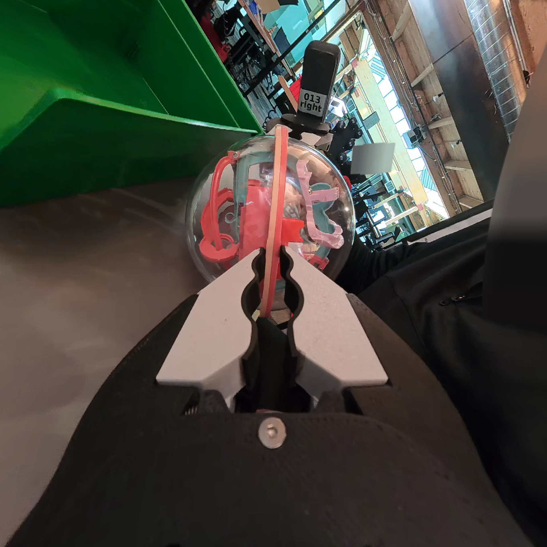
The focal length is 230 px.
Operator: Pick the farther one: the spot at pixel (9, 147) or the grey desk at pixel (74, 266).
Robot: the grey desk at pixel (74, 266)
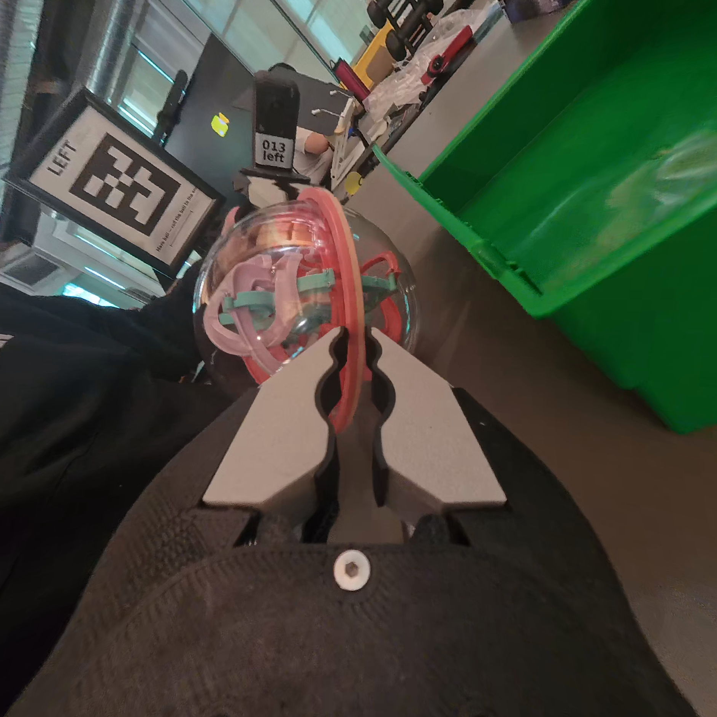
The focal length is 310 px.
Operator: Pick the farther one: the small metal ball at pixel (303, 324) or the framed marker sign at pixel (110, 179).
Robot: the framed marker sign
